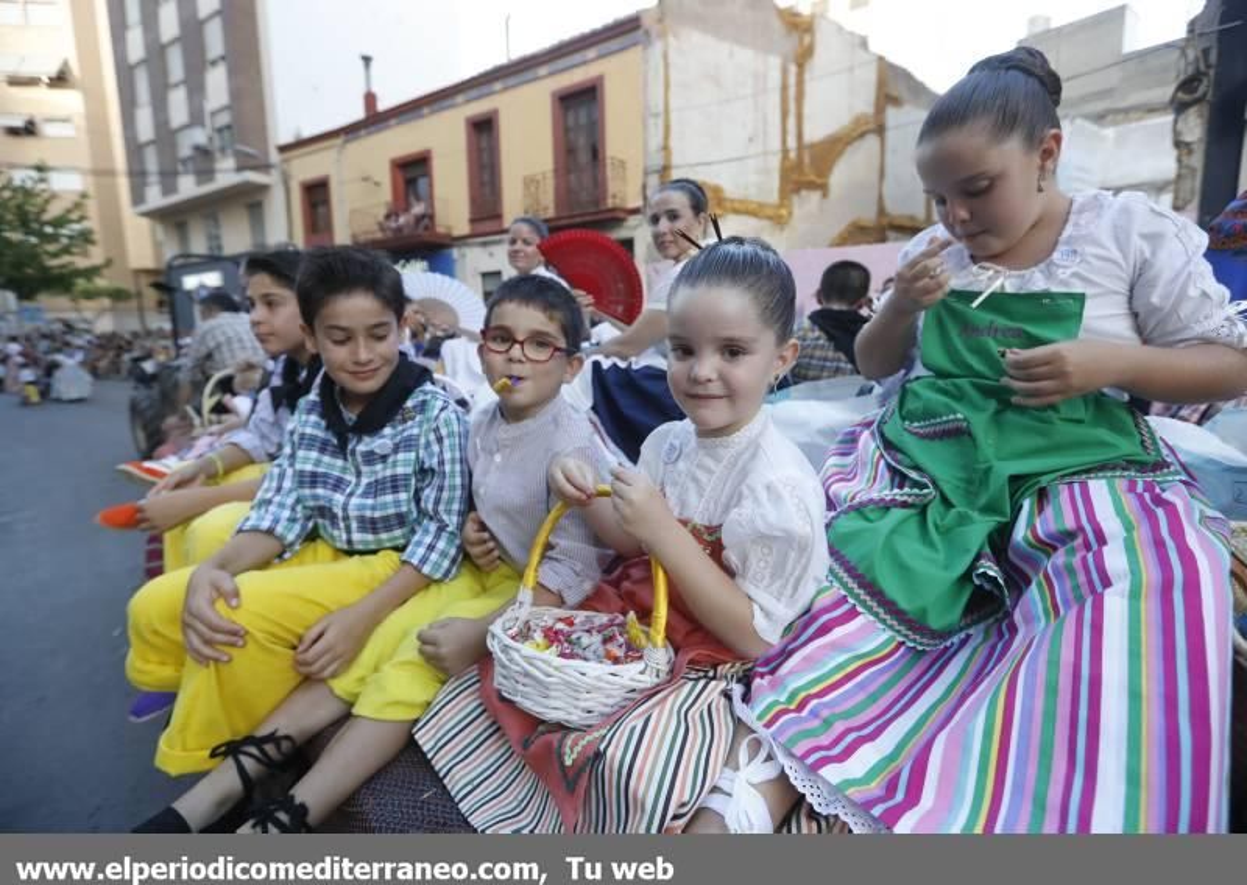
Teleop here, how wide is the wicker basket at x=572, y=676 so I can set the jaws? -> 23.8 cm
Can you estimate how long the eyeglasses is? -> 12.9 cm
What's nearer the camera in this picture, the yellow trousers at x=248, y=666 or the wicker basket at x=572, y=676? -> The wicker basket
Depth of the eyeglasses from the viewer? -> 110.4 cm
